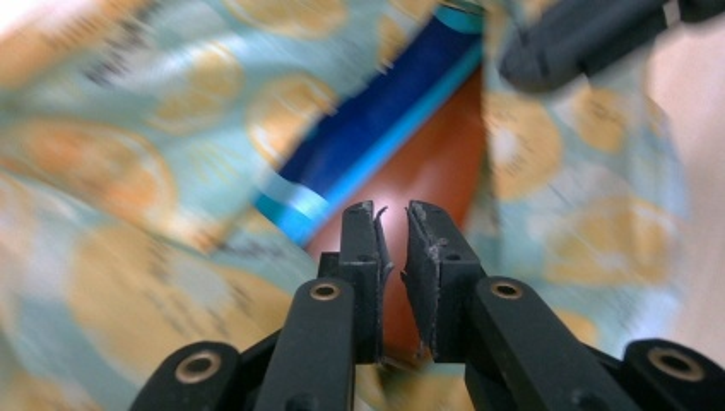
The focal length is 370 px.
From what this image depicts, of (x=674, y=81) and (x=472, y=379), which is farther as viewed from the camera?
(x=674, y=81)

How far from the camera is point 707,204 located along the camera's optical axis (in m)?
0.213

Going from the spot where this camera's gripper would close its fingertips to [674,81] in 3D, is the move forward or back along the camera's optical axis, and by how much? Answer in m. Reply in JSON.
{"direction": "forward", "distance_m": 0.149}

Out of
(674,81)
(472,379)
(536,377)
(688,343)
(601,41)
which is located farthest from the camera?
(674,81)

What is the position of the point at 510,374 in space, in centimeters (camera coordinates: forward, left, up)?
(5.3, -2.1, -2.4)

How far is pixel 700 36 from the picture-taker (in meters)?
0.288

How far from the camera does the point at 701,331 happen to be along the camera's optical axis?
178mm

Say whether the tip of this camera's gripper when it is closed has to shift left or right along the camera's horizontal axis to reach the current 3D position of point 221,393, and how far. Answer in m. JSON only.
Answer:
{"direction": "left", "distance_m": 0.029}

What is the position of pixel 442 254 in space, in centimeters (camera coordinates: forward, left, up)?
(7.7, -1.6, -1.0)

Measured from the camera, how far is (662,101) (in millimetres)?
251

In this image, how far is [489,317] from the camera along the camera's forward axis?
6.2 cm

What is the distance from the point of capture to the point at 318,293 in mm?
72

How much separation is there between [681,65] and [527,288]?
1.015 feet

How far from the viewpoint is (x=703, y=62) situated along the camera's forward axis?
27.4cm

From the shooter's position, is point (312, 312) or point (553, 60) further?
point (553, 60)

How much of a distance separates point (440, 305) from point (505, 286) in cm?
1.3

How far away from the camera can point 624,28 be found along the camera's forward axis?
10.0cm

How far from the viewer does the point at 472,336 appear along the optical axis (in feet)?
0.233

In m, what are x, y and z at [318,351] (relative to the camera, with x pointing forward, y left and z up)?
(0.055, 0.007, -0.022)

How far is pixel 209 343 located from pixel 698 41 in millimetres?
391

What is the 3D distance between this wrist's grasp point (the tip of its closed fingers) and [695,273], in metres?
0.184

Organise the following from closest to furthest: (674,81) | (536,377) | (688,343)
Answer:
(536,377) → (688,343) → (674,81)

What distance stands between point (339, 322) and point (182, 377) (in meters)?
0.025

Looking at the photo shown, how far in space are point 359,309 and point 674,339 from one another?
18.3cm

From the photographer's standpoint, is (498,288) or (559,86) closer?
(498,288)

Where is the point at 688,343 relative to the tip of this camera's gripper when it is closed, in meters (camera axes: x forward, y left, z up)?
(0.061, -0.145, -0.058)
